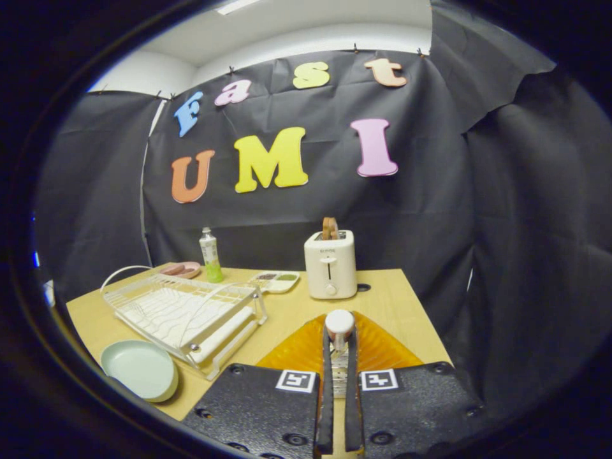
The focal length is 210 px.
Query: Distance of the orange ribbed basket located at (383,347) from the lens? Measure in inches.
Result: 3.3 in
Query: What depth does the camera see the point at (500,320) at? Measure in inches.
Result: 14.0 in
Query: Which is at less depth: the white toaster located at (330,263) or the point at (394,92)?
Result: the white toaster located at (330,263)
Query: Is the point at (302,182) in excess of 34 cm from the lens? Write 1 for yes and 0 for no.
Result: 1
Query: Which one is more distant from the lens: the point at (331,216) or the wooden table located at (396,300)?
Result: the point at (331,216)
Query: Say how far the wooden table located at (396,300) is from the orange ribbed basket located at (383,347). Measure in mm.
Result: 389 mm
